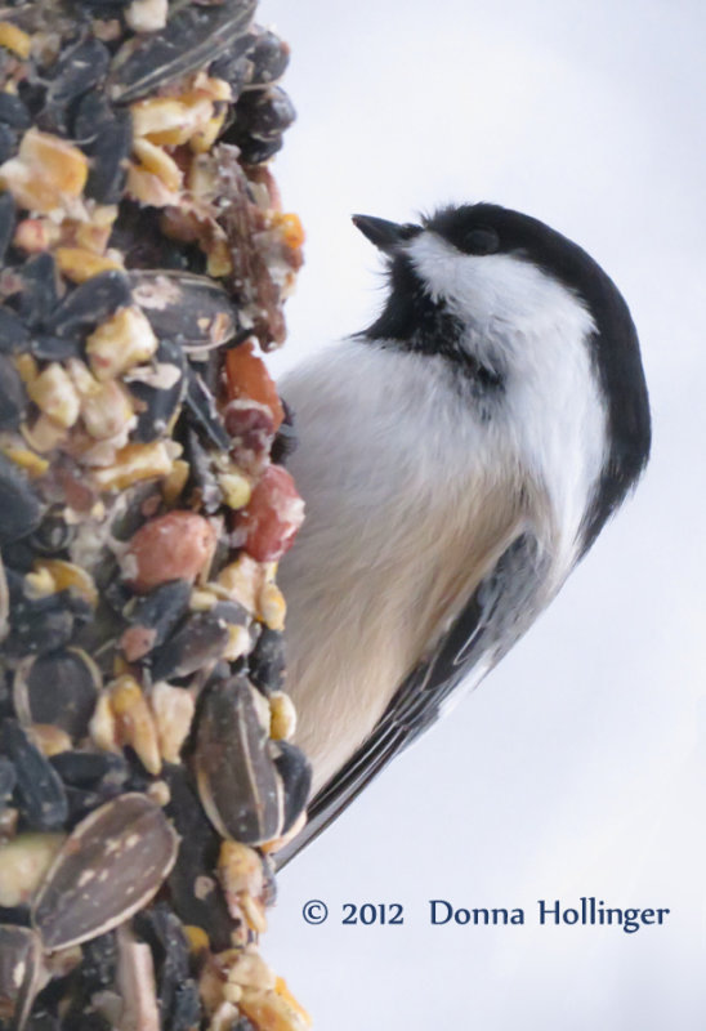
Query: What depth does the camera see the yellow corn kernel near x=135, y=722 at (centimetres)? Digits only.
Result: 21.1
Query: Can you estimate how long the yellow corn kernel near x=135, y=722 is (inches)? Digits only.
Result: 0.4
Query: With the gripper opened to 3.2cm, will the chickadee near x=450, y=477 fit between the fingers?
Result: no
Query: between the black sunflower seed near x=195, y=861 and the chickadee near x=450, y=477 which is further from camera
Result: chickadee
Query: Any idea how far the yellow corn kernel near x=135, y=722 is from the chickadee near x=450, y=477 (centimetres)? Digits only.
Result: 8.4
